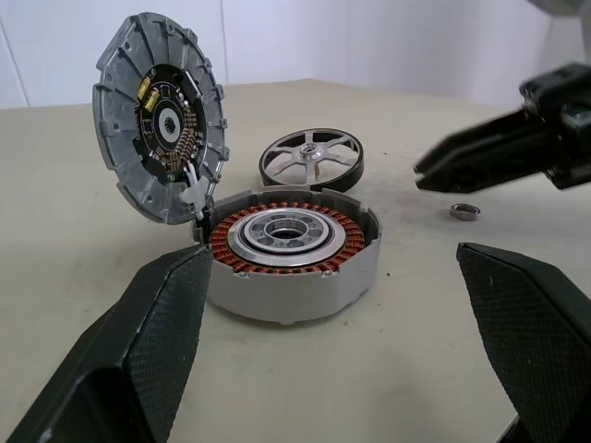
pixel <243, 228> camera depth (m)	0.200
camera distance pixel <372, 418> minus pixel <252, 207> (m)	-0.110
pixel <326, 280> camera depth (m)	0.154
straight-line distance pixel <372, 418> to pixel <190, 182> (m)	0.136
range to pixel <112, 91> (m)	0.138
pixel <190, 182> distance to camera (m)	0.189
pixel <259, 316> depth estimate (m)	0.161
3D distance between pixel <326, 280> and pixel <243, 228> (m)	0.066
